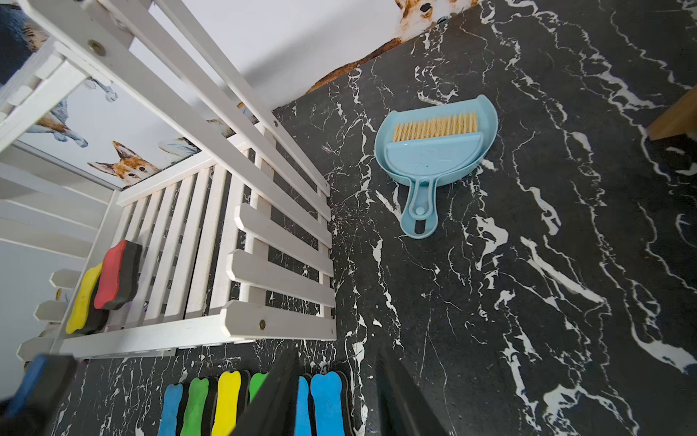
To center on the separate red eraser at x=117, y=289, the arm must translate left.
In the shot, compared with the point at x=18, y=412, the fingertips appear higher.
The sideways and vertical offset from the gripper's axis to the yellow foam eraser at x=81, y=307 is 29.7 cm to the left and 12.1 cm down.
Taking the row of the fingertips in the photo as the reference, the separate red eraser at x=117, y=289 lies above it.
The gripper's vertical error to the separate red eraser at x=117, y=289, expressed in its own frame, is 9.2 cm down.
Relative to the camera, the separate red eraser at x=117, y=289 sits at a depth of 26.4 cm.
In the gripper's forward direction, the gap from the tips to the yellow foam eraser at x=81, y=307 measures 14.4 cm.
